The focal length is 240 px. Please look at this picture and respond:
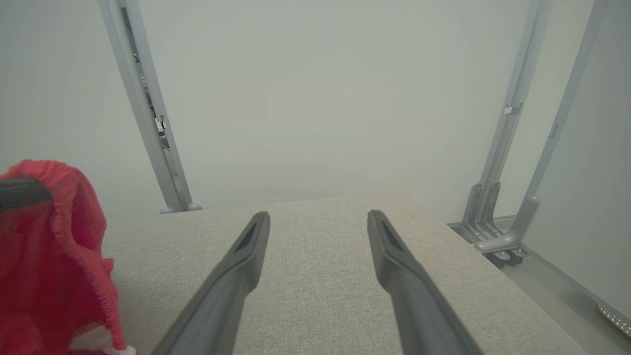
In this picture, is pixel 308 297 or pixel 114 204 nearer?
pixel 308 297

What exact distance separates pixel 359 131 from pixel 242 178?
14.55 inches

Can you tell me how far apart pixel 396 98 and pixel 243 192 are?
1.697 ft

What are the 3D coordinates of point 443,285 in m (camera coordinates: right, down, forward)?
(0.150, 0.103, 0.279)

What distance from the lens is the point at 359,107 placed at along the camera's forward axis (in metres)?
0.67

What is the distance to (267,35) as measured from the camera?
0.57 meters

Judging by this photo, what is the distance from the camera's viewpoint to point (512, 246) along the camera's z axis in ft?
2.48

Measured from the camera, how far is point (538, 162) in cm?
66.4

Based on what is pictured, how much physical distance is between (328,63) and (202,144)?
39.4cm

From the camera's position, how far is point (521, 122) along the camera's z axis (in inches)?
28.15

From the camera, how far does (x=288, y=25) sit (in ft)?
1.85

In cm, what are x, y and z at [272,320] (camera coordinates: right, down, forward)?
(-4.1, 12.2, 23.9)

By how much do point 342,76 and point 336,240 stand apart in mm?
467

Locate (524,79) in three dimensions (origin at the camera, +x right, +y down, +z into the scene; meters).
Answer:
(0.599, -0.336, 0.666)

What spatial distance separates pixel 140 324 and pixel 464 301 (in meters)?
0.33

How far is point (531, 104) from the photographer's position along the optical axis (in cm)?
68.4

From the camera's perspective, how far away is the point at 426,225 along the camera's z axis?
1.308 feet

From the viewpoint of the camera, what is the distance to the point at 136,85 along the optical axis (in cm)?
57.5

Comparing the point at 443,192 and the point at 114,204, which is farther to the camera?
the point at 443,192

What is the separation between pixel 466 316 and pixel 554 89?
740 millimetres

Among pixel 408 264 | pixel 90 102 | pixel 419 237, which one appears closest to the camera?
pixel 408 264

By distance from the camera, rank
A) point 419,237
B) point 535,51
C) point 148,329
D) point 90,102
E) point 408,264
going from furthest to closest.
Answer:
point 535,51
point 90,102
point 419,237
point 148,329
point 408,264

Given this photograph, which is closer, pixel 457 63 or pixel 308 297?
pixel 308 297
